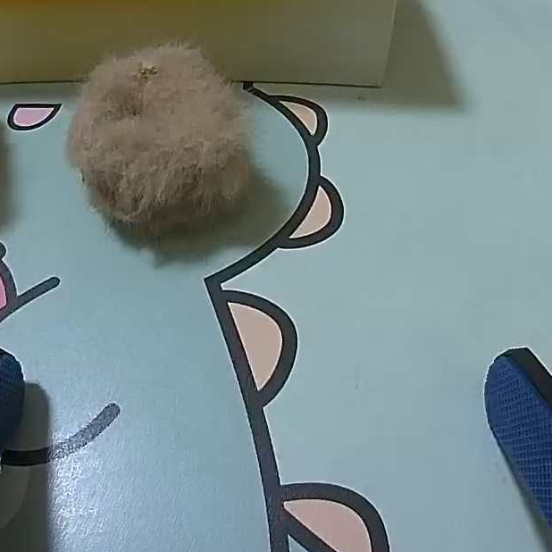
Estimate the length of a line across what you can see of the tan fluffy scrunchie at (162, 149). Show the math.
Actual span ~ 4.5 cm
Opposite edges: (75, 169), (245, 108)
Apparent span = sqrt((245 - 75)**2 + (169 - 108)**2) = 181 px
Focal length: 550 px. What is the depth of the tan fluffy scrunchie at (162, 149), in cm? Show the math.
Depth = focal length * actual span / apparent span = 550 * 4.5 / 181 = 13.7 cm
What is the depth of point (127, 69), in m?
0.148
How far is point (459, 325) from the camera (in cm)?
12.5
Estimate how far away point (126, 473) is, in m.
0.100
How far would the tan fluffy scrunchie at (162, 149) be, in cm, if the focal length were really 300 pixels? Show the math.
Depth = focal length * actual span / apparent span = 300 * 4.5 / 181 = 7.5 cm
